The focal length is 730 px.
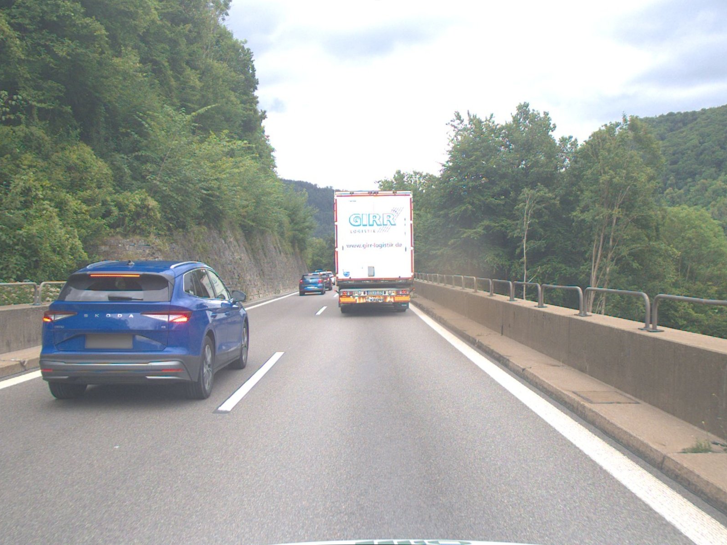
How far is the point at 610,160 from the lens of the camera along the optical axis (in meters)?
66.3

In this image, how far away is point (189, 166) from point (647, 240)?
6007 centimetres

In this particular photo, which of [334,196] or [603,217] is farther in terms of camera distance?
[603,217]

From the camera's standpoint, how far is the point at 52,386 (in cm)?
695

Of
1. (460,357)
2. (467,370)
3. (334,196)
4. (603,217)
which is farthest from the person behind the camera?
(603,217)

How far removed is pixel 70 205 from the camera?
2233 centimetres

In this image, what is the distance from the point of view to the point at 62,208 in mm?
22876

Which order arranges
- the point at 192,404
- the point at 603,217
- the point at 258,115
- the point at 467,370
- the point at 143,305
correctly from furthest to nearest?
the point at 258,115 > the point at 603,217 > the point at 467,370 > the point at 192,404 > the point at 143,305

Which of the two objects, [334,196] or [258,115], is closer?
[334,196]

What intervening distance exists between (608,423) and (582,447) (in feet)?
3.31

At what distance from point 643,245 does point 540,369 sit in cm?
6684

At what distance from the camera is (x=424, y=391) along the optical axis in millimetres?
9239

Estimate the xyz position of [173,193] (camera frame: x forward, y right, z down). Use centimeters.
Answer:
(2670, -688, -272)

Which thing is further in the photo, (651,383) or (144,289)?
(651,383)

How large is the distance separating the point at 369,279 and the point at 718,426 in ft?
56.5

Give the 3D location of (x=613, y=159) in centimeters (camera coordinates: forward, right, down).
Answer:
(6684, 2288, -986)

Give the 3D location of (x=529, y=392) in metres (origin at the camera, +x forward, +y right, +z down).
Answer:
(9.16, 2.08, 1.43)

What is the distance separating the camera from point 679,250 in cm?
7207

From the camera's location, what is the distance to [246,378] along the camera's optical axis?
1049cm

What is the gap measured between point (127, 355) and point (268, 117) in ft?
222

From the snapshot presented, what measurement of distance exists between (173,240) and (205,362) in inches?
790

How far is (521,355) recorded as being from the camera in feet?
39.1

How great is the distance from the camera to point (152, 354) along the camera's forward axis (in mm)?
7108
